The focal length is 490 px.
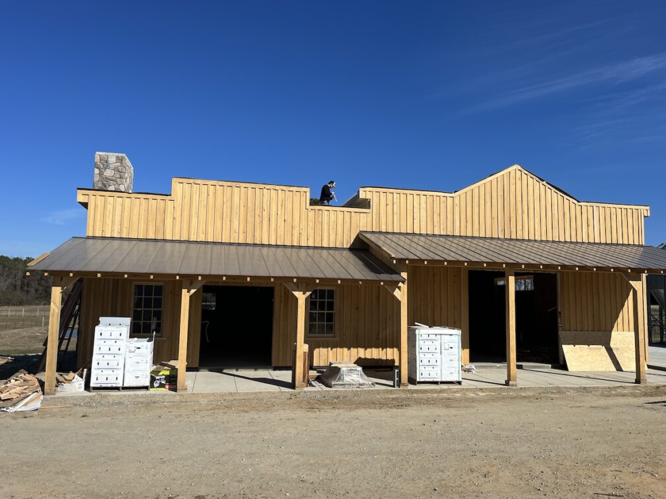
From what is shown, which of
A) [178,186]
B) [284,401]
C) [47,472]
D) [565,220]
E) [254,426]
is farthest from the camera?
[565,220]

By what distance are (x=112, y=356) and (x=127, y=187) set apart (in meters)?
6.42

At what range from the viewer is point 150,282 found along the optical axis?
1203 cm

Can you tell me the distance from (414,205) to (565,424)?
722 centimetres

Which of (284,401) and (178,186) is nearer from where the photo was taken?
(284,401)

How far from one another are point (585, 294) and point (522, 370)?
123 inches

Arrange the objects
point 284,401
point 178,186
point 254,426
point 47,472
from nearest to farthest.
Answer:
point 47,472
point 254,426
point 284,401
point 178,186

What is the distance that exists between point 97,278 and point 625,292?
14.9 meters

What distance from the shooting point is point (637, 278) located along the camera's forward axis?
12373 millimetres

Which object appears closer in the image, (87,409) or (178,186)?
(87,409)

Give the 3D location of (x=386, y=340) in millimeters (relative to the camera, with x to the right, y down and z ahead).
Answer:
(1455, 2470, 13251)

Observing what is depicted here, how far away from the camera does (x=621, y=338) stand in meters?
14.4

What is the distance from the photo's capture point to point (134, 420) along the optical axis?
8076 millimetres

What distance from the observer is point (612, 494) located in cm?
505

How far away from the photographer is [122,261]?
33.4ft

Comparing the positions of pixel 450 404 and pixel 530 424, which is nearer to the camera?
pixel 530 424

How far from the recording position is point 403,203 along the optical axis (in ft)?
45.1

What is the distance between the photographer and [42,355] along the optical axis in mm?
11495

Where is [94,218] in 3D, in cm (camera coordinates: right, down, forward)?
(-582, -75, 1186)

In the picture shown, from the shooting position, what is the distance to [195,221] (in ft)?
40.9

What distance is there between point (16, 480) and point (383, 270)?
26.5 ft

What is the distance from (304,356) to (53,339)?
4.90 meters

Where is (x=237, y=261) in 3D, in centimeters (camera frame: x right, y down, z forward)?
(-219, 26, 1112)
